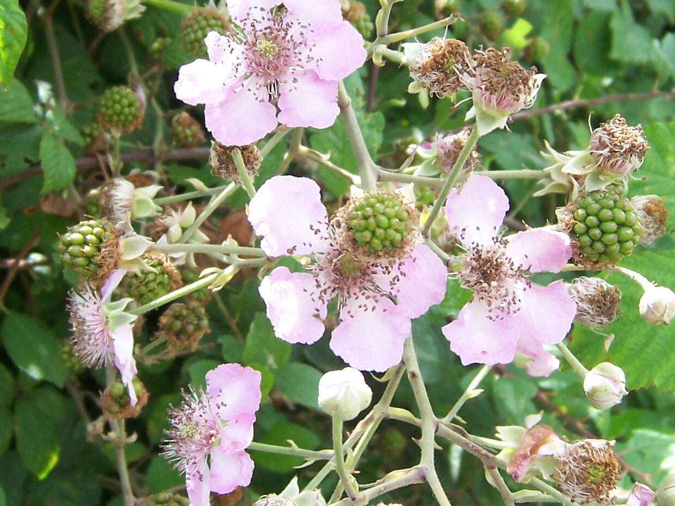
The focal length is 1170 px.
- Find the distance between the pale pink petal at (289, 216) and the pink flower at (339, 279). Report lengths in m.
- About 0.012 m, straight-line.
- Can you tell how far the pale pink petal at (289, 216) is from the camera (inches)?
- About 6.6 in.
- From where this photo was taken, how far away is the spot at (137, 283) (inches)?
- I'd say 7.2 in.
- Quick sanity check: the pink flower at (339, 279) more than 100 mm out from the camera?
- Yes
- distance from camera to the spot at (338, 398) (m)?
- It's 0.158 m away.
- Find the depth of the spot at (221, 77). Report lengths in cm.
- Looks like 17.8 cm.
